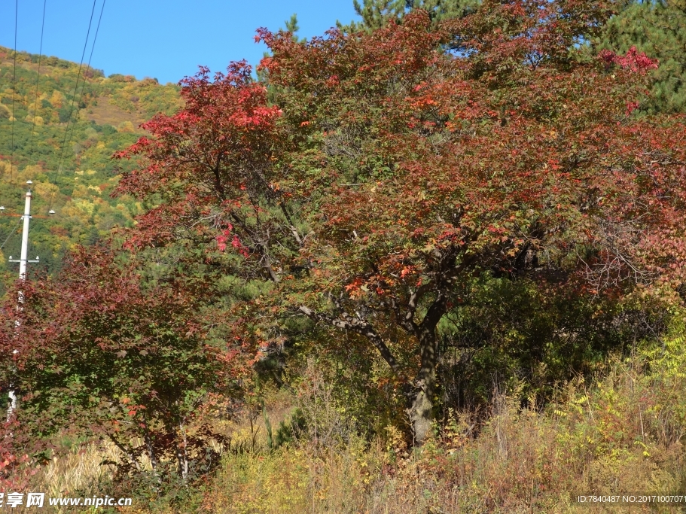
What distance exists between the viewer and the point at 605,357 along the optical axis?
9190mm

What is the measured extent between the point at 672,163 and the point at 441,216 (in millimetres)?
3084

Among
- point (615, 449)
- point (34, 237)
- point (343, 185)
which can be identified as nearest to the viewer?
point (615, 449)

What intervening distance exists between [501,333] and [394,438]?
2.87 metres

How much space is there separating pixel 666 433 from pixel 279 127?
596 cm

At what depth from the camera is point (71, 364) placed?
6.67 m

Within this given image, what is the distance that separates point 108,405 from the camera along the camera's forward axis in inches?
274

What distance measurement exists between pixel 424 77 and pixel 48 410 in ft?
21.4

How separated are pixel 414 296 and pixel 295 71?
3.59 metres

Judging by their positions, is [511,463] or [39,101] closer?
[511,463]

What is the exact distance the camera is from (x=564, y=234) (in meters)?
7.62

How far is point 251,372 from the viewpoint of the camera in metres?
8.43

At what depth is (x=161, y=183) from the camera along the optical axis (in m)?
8.83

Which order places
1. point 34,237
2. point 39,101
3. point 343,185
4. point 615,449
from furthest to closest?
point 39,101
point 34,237
point 343,185
point 615,449

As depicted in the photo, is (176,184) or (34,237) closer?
(176,184)

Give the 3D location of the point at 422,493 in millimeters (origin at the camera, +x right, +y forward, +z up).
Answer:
(763, 6382, -2281)

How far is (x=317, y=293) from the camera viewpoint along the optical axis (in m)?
7.59

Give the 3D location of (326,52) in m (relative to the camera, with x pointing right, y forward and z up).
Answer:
(-0.23, 9.20, 2.84)

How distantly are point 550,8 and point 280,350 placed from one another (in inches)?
274

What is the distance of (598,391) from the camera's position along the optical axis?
743 centimetres

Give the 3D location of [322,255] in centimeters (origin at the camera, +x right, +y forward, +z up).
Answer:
(-24, 787, 2)

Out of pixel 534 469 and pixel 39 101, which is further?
pixel 39 101

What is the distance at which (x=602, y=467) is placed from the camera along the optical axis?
580cm
